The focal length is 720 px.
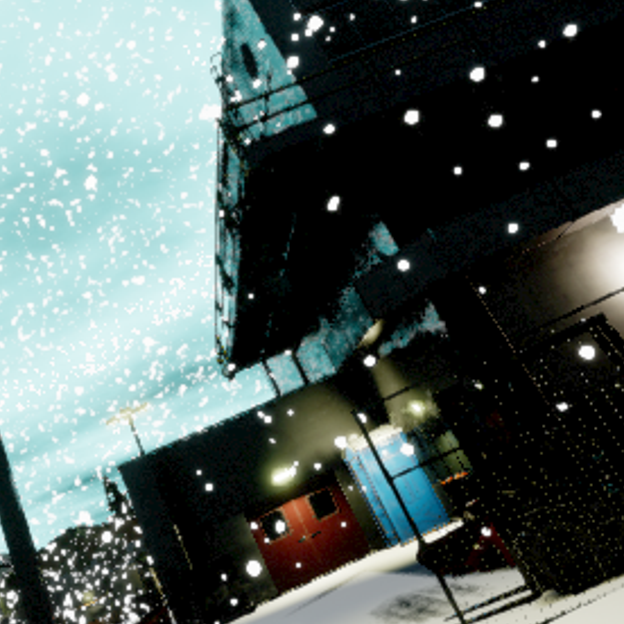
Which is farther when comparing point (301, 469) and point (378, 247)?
point (301, 469)

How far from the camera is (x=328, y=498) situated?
23083 millimetres

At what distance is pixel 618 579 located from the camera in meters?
7.84

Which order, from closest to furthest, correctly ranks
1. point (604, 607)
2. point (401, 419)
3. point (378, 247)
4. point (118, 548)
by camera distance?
point (604, 607) → point (378, 247) → point (401, 419) → point (118, 548)

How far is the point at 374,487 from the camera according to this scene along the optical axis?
836 inches

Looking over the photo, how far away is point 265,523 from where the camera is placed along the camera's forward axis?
889 inches

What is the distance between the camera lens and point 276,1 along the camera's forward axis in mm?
18483

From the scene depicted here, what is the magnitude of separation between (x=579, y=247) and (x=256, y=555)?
40.3ft

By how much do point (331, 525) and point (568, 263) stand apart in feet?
34.4

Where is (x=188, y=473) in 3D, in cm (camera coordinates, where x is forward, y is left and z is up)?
(2256, 396, -486)

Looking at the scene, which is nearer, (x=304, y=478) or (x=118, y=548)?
(x=304, y=478)

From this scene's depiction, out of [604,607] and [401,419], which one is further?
[401,419]

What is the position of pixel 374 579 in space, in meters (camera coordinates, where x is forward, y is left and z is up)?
(16.16, -1.03, -5.37)

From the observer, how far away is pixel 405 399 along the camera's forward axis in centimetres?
2144

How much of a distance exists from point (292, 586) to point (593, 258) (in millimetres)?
12214

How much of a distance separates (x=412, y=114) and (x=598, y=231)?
11.3 meters

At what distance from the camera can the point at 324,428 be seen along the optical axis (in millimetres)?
23586

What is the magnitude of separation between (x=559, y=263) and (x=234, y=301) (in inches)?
344

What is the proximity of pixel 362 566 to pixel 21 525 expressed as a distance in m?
15.4

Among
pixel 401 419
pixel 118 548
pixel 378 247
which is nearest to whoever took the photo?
pixel 378 247

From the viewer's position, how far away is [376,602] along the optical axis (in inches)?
508

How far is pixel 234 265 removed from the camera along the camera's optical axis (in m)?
19.2

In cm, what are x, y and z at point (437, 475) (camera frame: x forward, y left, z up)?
(2220, -319, -443)
